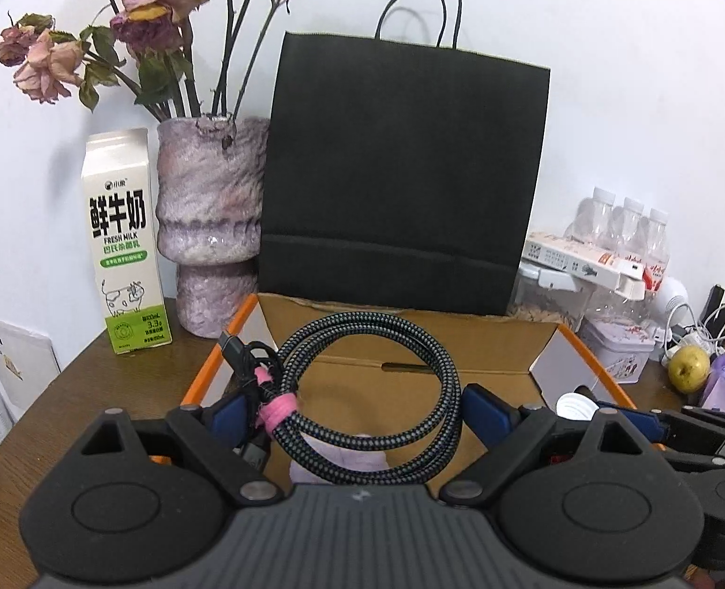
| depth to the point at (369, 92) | 27.1 centimeters |
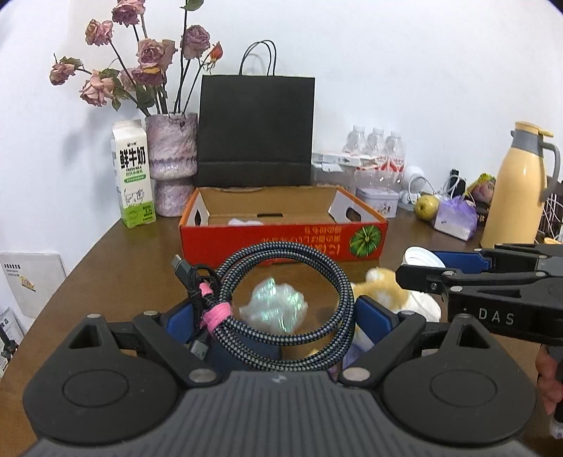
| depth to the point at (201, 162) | 54.4 centimeters |
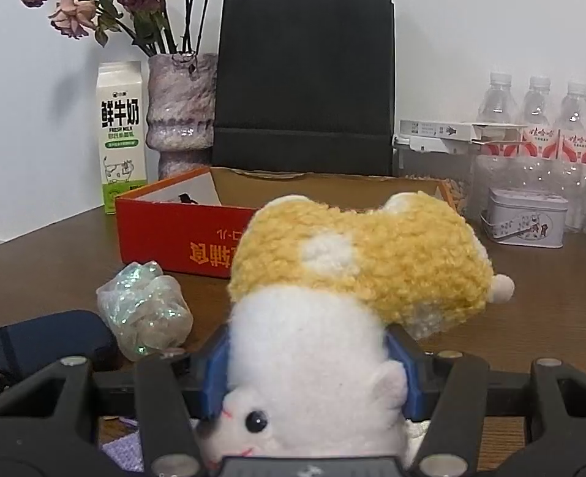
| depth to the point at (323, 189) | 60.3 centimeters |
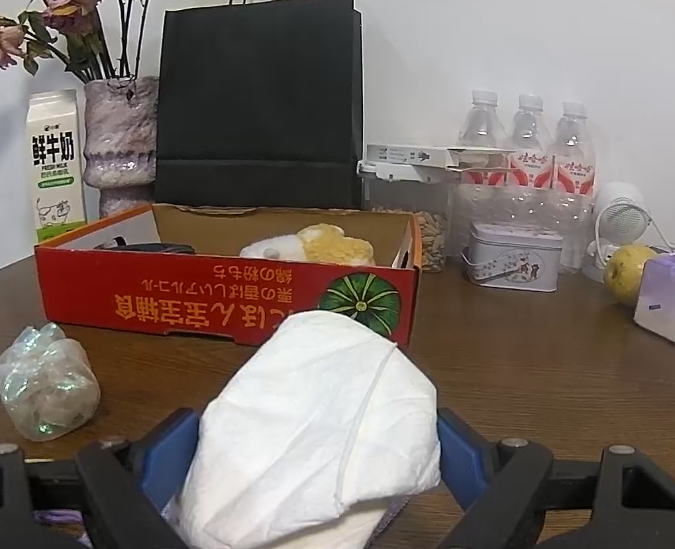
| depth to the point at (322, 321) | 17.5 centimeters |
